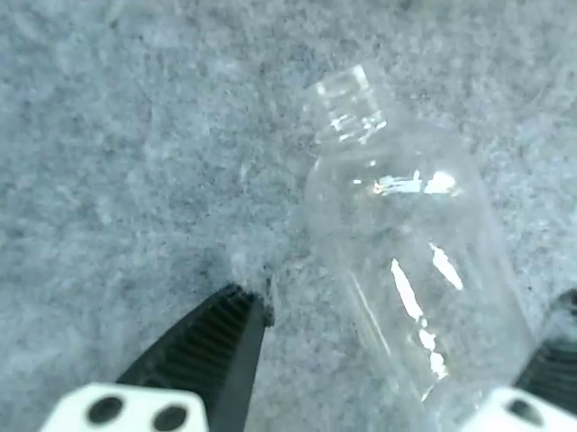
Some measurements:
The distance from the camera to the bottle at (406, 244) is 0.119 m.
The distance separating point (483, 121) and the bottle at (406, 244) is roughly 0.045 m.
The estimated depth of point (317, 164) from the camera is 0.116 m.
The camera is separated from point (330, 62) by 0.111 m.
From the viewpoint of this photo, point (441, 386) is 0.132 m away.
